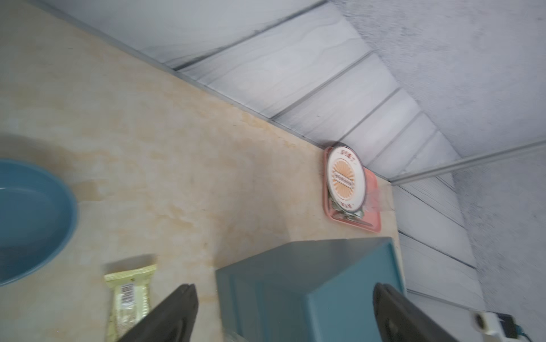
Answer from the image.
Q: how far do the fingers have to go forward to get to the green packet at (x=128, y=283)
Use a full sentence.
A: Moving straight along its axis, the tool tip reaches the level of the green packet at (x=128, y=283) after 10.2 centimeters.
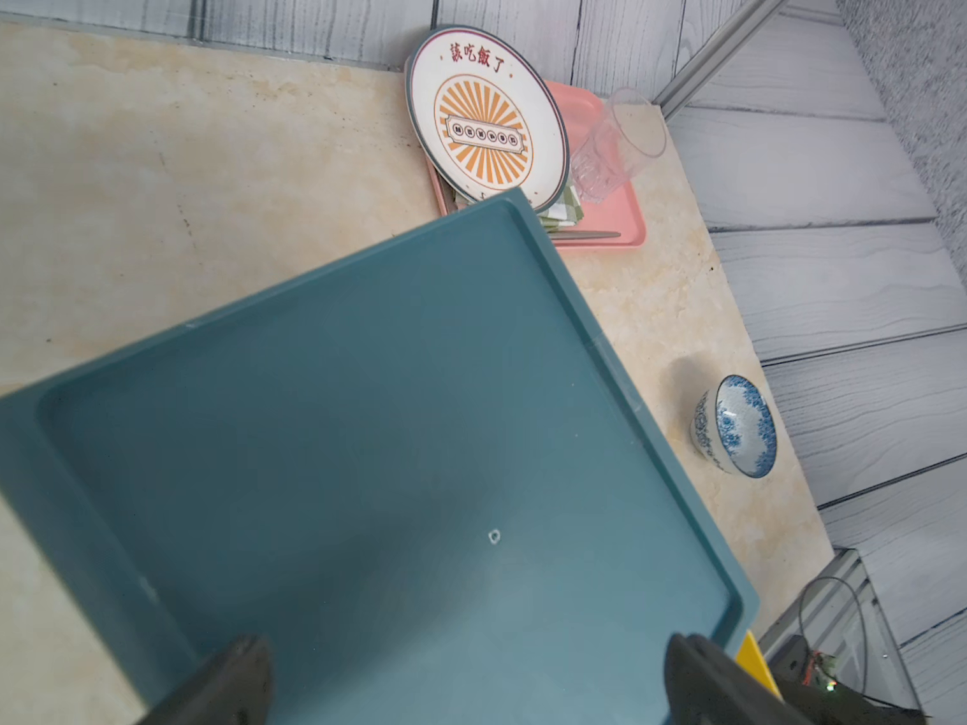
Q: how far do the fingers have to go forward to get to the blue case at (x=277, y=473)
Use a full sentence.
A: Moving straight along its axis, the tool tip reaches the level of the blue case at (x=277, y=473) after 3.3 centimeters.
